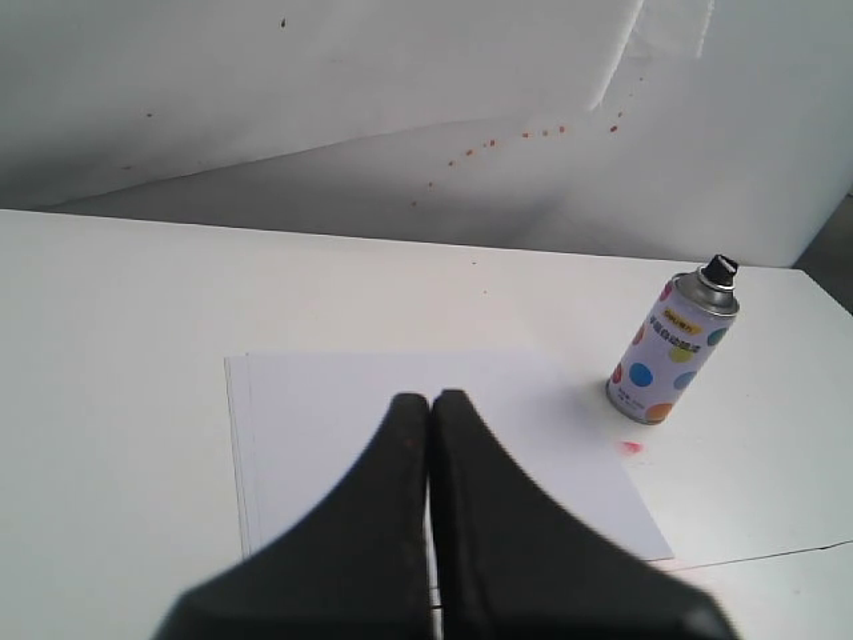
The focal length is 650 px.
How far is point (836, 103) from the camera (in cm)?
81.3
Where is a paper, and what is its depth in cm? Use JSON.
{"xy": [307, 410], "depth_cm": 51.7}
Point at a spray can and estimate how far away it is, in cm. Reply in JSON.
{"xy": [691, 316], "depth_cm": 54.0}
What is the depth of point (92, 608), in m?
0.37
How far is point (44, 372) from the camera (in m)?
0.48
